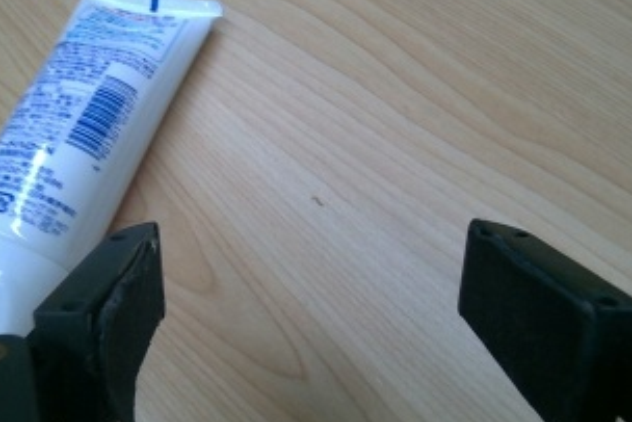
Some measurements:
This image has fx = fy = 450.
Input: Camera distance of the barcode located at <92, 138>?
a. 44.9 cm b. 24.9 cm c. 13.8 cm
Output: c
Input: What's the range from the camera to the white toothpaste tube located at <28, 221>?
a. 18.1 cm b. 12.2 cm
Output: b
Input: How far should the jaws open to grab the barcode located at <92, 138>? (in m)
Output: 0.011 m
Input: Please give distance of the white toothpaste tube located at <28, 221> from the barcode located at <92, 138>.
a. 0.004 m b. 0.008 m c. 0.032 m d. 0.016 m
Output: c
